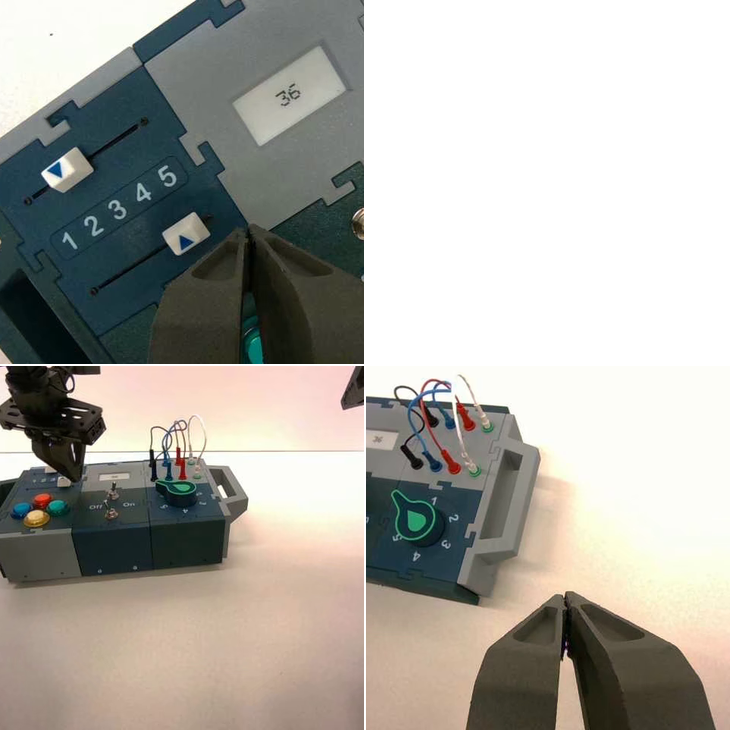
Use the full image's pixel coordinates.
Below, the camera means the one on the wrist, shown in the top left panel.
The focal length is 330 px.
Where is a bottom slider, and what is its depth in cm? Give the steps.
Location: (186, 233)
Edge pixels: (168, 246), (203, 222)
Span in pixels = √((203 - 168)² + (246 - 222)²) = 42 px
Actual span ≈ 1.9 cm
Distance = focal length × actual span / span in pixels = 330 × 1.9 / 42 = 14.9 cm
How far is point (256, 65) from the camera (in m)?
0.15
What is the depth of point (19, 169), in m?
0.16
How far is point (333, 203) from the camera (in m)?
0.16
